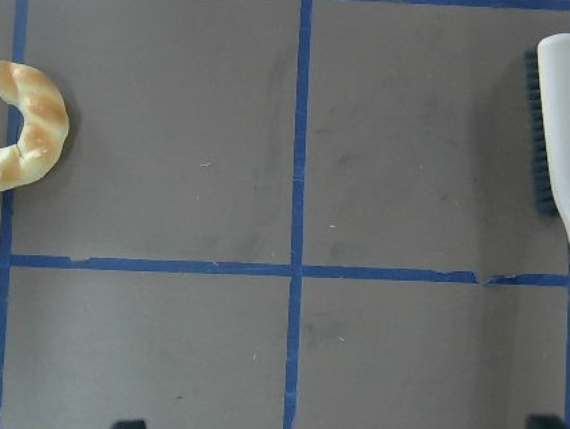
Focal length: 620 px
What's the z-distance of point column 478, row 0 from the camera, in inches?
Approx. 21.1in
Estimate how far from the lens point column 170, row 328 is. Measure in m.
Approx. 0.522m
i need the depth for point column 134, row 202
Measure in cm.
Approx. 52.5cm
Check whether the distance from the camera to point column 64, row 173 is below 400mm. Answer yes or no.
No
